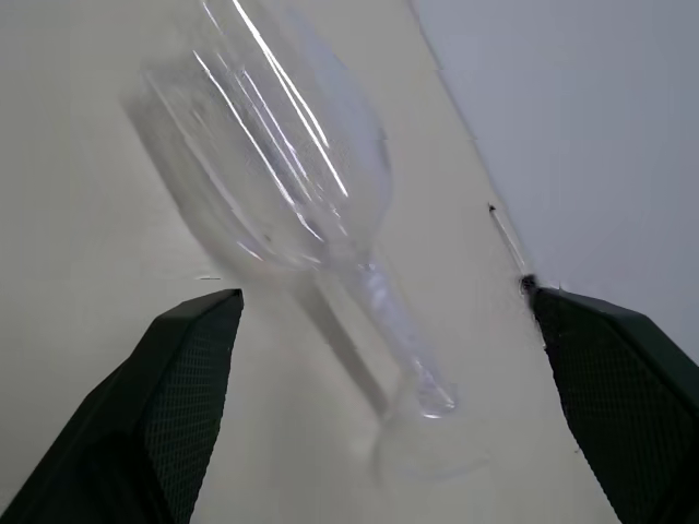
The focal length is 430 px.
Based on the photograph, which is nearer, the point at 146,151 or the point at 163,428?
the point at 163,428

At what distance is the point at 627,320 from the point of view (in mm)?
72

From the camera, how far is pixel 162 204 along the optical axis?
0.139 metres

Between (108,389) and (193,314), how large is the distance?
19mm

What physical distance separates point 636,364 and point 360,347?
140 mm

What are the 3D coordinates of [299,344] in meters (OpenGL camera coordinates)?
(-0.017, -0.034, -0.170)

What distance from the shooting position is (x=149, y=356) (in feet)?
0.211

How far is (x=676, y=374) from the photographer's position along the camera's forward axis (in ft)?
0.200

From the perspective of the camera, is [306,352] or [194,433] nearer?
[194,433]

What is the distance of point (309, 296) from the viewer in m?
0.182

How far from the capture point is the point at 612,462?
2.80 inches

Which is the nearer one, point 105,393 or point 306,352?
point 105,393

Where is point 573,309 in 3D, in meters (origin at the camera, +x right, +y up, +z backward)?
(0.044, -0.010, -0.082)

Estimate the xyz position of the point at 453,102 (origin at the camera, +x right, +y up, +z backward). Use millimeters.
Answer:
(137, 194, -537)

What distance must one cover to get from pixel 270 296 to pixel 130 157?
0.067 metres

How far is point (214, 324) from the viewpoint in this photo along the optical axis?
0.266ft

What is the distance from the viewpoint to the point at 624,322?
7.1 cm

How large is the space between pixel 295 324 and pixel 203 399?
0.097m

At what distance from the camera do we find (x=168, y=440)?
6.2 cm
